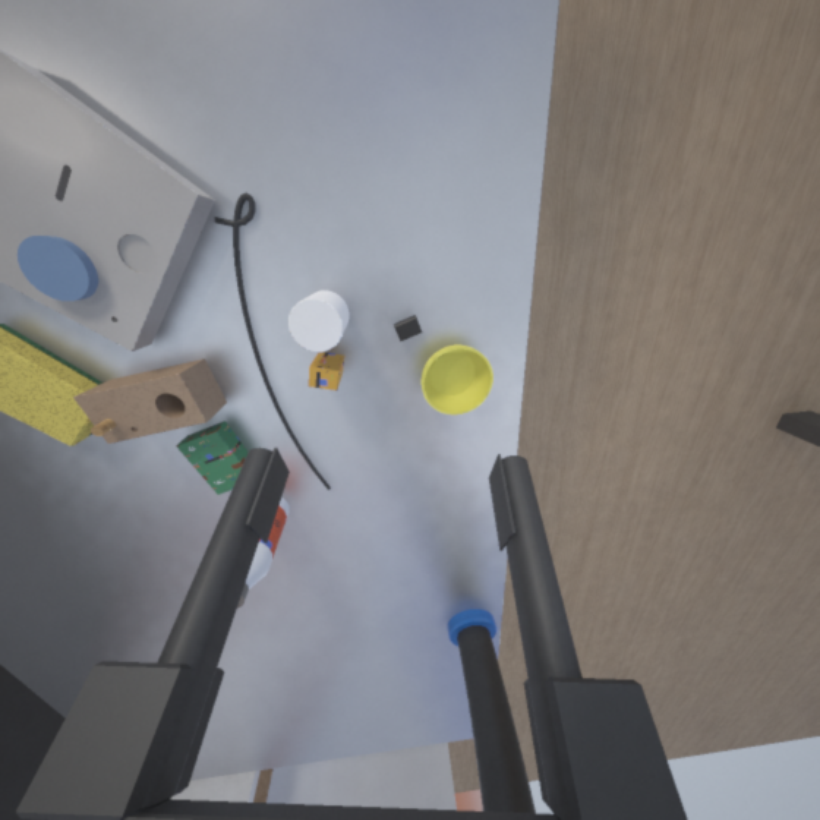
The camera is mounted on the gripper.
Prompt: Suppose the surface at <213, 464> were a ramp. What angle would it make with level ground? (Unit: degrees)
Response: 0

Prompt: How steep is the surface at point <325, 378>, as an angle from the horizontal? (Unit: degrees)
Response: 1

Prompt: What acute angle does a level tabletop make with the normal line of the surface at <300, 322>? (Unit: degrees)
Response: 90

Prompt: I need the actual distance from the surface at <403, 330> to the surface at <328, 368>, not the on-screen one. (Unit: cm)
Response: 8.7

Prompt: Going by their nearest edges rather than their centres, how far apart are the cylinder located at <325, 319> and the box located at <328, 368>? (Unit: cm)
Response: 1.8

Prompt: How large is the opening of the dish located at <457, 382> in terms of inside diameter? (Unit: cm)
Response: 7.4

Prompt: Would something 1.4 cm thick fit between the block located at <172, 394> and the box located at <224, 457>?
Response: yes

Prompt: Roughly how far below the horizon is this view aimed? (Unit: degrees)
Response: 64

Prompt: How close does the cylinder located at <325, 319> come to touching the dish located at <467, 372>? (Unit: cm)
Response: 9.1

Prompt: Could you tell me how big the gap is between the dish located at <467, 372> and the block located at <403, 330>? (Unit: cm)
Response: 2.6

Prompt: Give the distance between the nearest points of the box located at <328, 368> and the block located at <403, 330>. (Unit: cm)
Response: 6.3

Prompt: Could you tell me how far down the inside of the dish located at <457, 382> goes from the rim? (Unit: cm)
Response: 2.6

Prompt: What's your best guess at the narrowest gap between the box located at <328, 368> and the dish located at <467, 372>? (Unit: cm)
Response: 8.5

